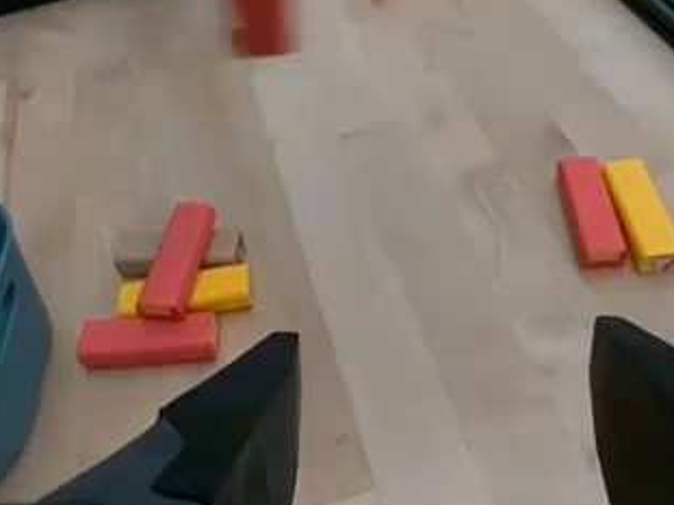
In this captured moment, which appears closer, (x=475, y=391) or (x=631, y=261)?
(x=475, y=391)

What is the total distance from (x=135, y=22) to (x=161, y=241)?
310 millimetres

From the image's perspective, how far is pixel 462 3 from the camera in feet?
1.89

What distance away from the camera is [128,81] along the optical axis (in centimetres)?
56.5

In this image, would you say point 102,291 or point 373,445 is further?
point 102,291

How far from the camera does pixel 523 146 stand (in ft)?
1.49

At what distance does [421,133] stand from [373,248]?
0.11 m

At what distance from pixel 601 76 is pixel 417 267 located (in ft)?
0.70

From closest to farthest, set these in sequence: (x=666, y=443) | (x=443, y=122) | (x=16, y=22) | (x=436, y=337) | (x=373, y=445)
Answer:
(x=666, y=443)
(x=373, y=445)
(x=436, y=337)
(x=443, y=122)
(x=16, y=22)

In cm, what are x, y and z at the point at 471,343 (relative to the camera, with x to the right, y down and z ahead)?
(6.9, 4.7, 36.4)

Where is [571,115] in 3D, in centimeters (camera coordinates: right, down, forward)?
(15.7, -9.2, 46.8)

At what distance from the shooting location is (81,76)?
0.58m

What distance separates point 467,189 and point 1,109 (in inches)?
14.96

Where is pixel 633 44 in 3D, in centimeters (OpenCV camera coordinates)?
(21.8, -15.3, 51.1)

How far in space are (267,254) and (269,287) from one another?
0.03 m

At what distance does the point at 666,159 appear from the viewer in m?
0.43

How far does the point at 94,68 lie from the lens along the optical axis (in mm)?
584

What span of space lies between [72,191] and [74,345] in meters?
0.13

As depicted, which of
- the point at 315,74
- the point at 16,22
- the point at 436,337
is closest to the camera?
the point at 436,337

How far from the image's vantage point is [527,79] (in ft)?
1.64

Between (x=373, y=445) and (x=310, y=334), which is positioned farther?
(x=310, y=334)

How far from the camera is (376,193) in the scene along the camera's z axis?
1.454ft

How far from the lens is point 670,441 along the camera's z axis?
7.6cm
